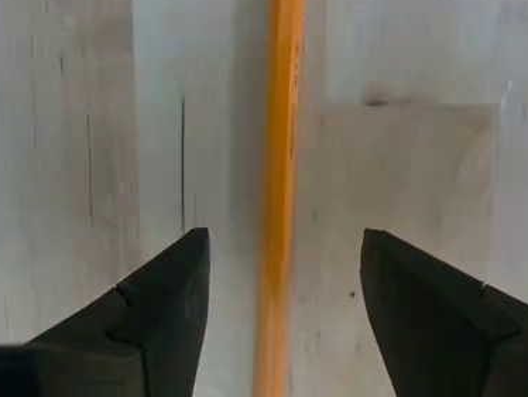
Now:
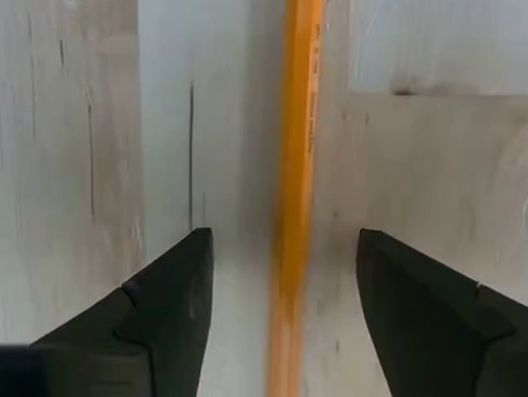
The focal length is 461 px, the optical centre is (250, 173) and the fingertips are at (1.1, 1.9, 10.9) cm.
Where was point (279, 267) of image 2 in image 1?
[265, 265]
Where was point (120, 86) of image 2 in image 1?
[116, 98]
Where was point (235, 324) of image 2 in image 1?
[221, 316]
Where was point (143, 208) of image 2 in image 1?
[138, 210]
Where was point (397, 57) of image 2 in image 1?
[368, 71]
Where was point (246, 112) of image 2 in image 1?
[233, 121]
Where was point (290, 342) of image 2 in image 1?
[275, 334]
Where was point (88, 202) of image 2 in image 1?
[86, 205]
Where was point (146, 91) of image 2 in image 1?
[141, 102]
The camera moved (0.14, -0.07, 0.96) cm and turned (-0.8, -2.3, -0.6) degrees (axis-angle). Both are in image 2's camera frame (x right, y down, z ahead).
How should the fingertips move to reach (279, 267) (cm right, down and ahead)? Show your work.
Same point in image 1: (265, 265)
Lens distortion: small
Without the rotation = (265, 265) rotated by (0.8, 2.3, 0.6) degrees = (283, 259)
Disparity in y = 259 - 267 = -8 px, too small to triangulate
Estimated depth ~ 10.6 cm
Right of the camera = (x - centre x) * depth / focal length = (279 - 250) * 10.6 / 461 = 0.7 cm
Down from the camera = (y - centre y) * depth / focal length = (267 - 173) * 10.6 / 461 = 2.2 cm
Offset = (right, down, depth) - fingertips = (0.7, 2.2, 10.6) - (1.1, 1.9, 10.9) = (-0.4, 0.3, -0.3) cm
Would closing now pinch that exact spot? yes
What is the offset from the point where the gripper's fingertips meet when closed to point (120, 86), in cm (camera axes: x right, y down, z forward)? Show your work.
Same point in image 1: (116, 98)
Lens distortion: small
Without the rotation = (116, 98) rotated by (0.8, 2.3, 0.6) degrees = (136, 91)
Disparity in x = 136 - 120 = 16 px
Pixels from centre = 136 - 250 = -114 px
Depth = (focal length * move right - pixels from centre * move ahead) / disparity = (461 * 0.14 - (-114) * 0.96) / 16 = (64.54 - (-109.44)) / 16 = 173.98 / 16 = 10.9 cm
Right of the camera = (x - centre x) * depth / focal length = (120 - 250) * 10.9 / 461 = -3.1 cm
Down from the camera = (y - centre y) * depth / focal length = (86 - 173) * 10.9 / 461 = -2.1 cm
Offset = (right, down, depth) - fingertips = (-3.1, -2.1, 10.9) - (1.1, 1.9, 10.9) = (-4.2, -4.0, 0.0) cm
Would closing now pinch that exact spot? no
